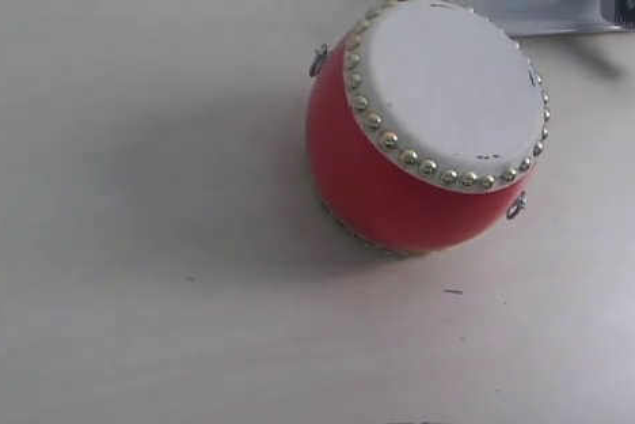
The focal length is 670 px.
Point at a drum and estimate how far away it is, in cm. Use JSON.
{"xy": [426, 132], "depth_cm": 34.0}
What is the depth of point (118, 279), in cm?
36.4
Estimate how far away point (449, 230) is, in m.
0.379
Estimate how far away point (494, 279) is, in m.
0.455
